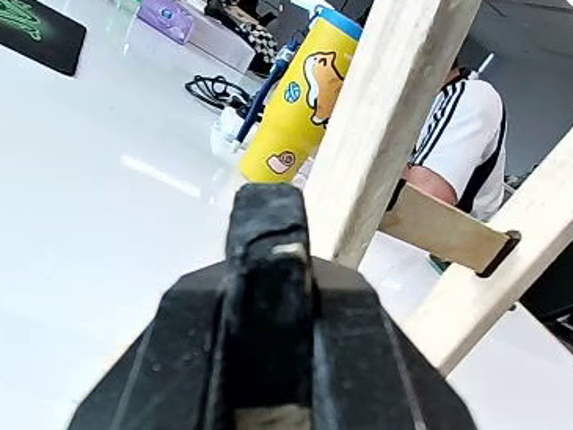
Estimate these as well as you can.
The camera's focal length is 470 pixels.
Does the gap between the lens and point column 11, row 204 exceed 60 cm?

no

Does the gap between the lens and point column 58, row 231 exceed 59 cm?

no

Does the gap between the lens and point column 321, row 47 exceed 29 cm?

yes

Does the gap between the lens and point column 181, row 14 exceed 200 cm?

no

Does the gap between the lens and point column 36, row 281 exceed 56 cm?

no

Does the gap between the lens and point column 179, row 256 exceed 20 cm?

yes

